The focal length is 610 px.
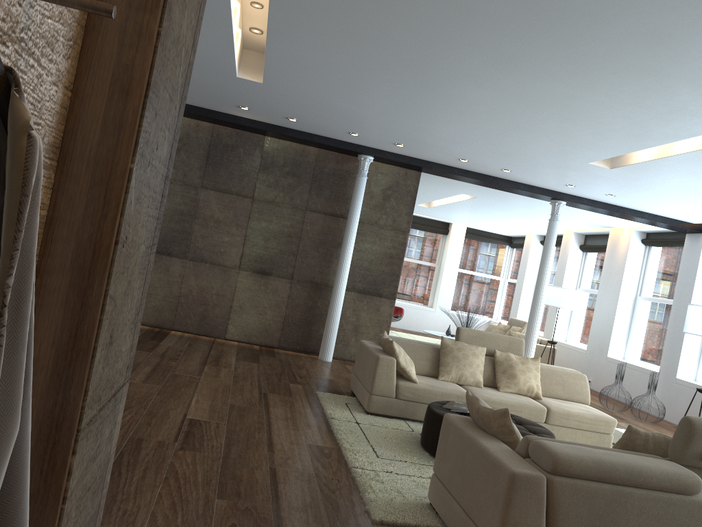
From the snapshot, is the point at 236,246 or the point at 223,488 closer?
the point at 223,488

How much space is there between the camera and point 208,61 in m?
5.78

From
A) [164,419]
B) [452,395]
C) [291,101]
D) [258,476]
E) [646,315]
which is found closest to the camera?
[258,476]

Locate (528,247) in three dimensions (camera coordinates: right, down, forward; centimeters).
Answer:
(435, -39, 1486)

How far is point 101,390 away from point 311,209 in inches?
301

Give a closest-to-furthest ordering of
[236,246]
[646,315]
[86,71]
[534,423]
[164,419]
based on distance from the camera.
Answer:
[86,71]
[164,419]
[534,423]
[236,246]
[646,315]

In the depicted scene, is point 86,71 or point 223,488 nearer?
point 86,71

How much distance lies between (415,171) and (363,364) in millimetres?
3636

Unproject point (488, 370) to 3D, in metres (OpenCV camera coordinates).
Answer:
(1.46, 1.14, 6.47)

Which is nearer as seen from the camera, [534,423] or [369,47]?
[369,47]

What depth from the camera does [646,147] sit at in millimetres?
5702

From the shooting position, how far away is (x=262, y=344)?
856cm

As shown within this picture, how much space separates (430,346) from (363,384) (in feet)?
2.97

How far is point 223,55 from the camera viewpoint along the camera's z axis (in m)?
5.52

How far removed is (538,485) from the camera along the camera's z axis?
280 cm

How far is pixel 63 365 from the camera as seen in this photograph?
3.02ft

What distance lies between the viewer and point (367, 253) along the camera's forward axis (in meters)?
8.76

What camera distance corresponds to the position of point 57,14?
2.61 feet

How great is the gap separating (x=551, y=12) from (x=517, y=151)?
139 inches

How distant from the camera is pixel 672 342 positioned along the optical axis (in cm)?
938

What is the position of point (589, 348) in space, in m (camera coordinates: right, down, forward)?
(4.51, 1.62, 11.52)

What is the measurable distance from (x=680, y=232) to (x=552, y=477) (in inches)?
317

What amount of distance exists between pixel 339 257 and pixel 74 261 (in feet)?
24.8
